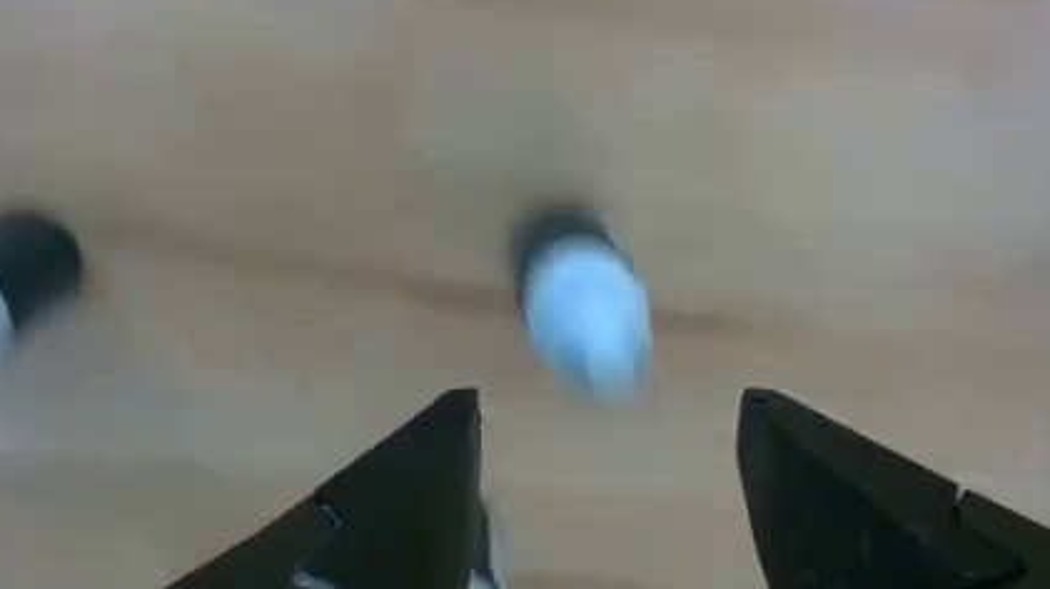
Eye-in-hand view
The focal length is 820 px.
### Estimate the white-capped dark food-coloring bottle at (574, 305)'s real width, not how big it looks in the image. (in inches)
0.7 in

### Give me the depth of the white-capped dark food-coloring bottle at (574, 305). (in inches)
4.5 in

